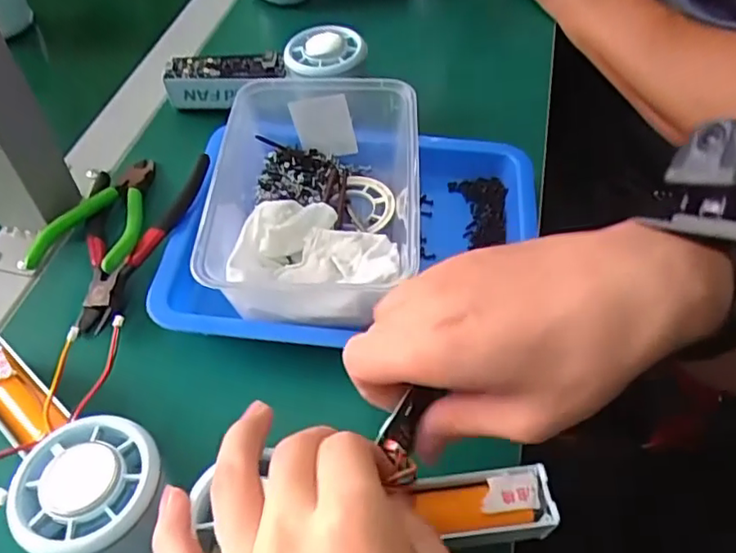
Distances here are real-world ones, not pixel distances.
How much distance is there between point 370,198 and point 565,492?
0.21 m

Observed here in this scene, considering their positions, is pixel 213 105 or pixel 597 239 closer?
pixel 597 239

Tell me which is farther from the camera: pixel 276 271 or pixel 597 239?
pixel 276 271

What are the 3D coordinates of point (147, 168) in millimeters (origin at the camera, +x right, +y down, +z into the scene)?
(-155, -76, 434)

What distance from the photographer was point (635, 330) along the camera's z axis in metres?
0.22

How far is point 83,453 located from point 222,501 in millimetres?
72

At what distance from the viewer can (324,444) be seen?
225 millimetres

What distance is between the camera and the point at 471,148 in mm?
424

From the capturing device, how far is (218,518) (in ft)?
0.72

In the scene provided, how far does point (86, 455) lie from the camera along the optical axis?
251mm

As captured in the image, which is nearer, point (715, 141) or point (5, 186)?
point (715, 141)

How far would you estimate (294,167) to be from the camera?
0.42 m

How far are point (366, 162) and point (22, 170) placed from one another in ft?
0.70

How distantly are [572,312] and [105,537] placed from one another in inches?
7.58

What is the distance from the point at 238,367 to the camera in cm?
36.2

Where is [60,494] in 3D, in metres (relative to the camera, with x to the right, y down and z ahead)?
(-0.120, 0.085, 0.241)

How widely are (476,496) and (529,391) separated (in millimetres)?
67

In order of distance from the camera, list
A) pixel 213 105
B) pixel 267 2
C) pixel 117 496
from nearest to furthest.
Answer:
pixel 117 496
pixel 213 105
pixel 267 2

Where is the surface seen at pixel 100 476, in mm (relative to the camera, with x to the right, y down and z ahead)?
(-106, 79, 245)

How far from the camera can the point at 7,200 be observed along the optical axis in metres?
0.37

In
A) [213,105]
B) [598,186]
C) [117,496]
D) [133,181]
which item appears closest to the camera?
[117,496]

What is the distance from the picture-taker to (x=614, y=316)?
0.22m

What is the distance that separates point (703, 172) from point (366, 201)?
0.21 m
